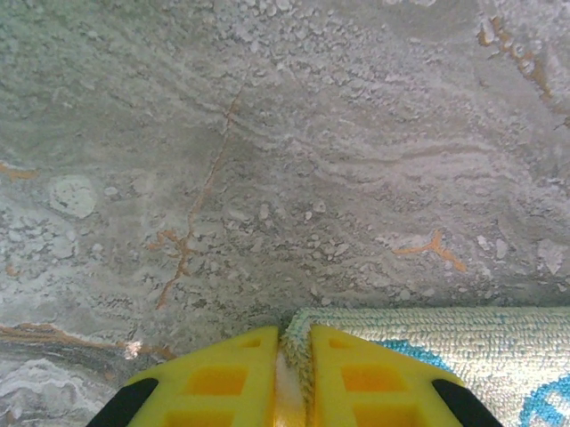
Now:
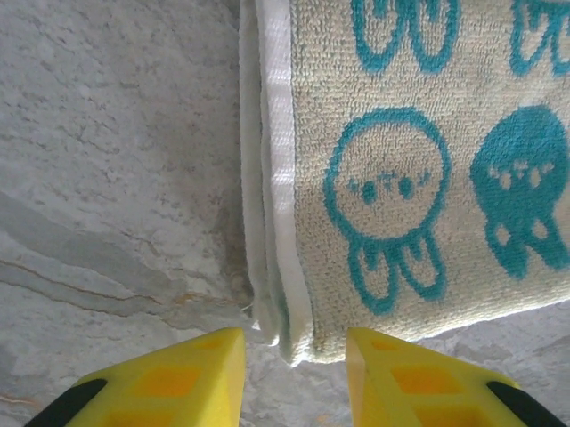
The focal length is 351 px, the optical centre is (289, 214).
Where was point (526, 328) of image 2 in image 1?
out of view
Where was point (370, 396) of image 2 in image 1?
on the gripper
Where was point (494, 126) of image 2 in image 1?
out of view
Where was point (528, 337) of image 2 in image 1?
out of view
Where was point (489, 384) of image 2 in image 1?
on the gripper
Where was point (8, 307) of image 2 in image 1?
out of view
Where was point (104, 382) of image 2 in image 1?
on the gripper
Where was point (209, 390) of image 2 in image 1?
on the gripper
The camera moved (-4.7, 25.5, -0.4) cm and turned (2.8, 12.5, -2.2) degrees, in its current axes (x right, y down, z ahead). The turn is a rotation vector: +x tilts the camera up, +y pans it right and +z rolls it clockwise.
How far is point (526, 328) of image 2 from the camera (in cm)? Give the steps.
In image 1: out of view, so can't triangulate
Estimated depth ≈ 17.0 cm
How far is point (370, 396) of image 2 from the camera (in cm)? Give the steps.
In image 1: it moves with the camera, so can't triangulate
Estimated depth ≈ 6.6 cm
